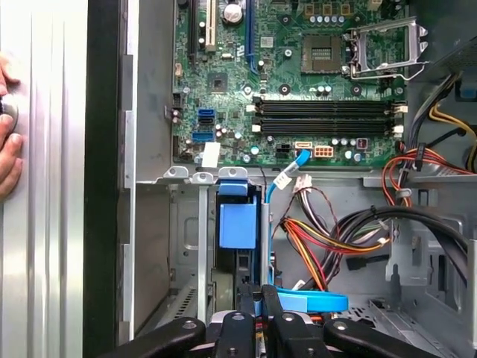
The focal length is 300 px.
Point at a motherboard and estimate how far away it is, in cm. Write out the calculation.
Location: (273, 82)
Edge pixels: (174, 84), (405, 84)
Apparent span = 405 − 174 = 231 px
Real span ≈ 24.8 cm
Distance = focal length × real span / apparent span = 300 × 24.8 / 231 = 32.2 cm
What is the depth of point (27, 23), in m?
0.347
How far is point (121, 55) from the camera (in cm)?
16.8
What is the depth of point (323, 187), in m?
0.324
